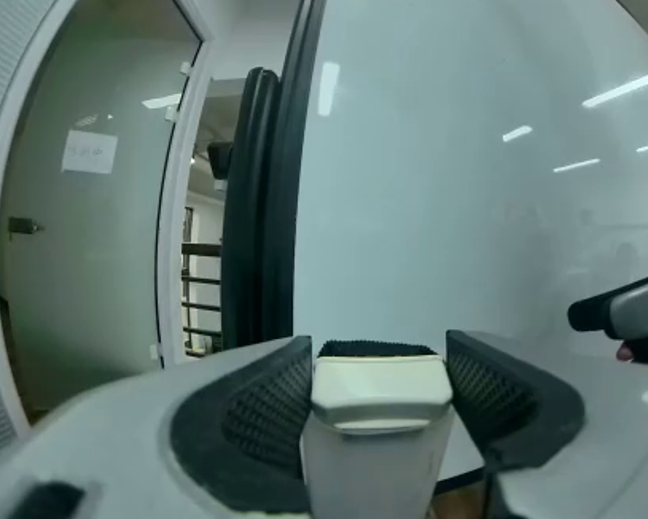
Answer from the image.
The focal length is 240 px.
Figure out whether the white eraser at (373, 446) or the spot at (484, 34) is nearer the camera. white eraser at (373, 446)
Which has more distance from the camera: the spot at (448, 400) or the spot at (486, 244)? spot at (486, 244)
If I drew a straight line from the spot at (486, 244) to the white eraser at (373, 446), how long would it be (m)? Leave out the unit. 0.138
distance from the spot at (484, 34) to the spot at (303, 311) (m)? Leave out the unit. 0.274
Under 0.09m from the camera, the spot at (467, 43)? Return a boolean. false
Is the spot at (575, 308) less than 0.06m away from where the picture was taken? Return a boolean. false
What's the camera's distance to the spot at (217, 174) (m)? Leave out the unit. 0.136
